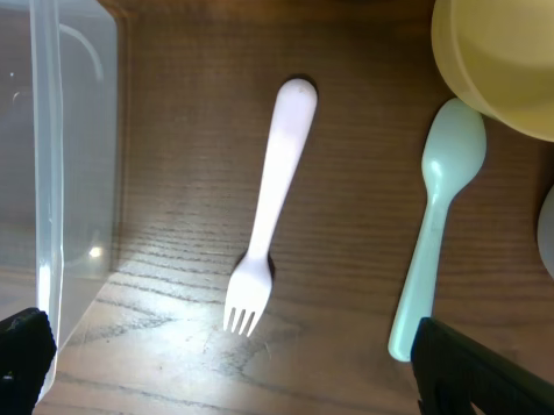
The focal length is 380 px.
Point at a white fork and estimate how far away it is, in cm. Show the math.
Pixel: (249, 285)
Opposite edges: (238, 330), (303, 80)
Apparent span = sqrt((303 - 238)**2 + (330 - 80)**2) = 258 px
True span ~ 15.6 cm
Distance from the camera = focal length * true span / apparent span = 380 * 15.6 / 258 = 23.0 cm
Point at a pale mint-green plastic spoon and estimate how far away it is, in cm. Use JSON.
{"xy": [454, 154], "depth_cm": 20.2}
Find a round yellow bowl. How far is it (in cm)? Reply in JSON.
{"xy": [516, 45], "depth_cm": 19.6}
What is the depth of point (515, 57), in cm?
19.8
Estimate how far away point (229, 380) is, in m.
0.25
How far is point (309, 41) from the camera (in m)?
0.20
